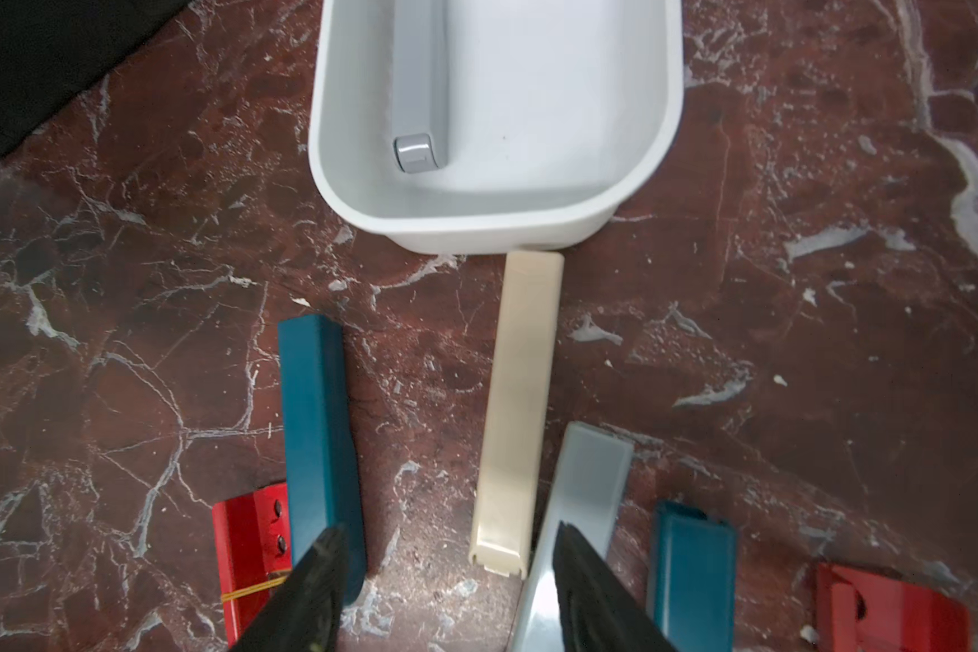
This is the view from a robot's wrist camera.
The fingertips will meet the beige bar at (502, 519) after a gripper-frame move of 2.4 cm right, 5.8 cm down and 5.4 cm forward.
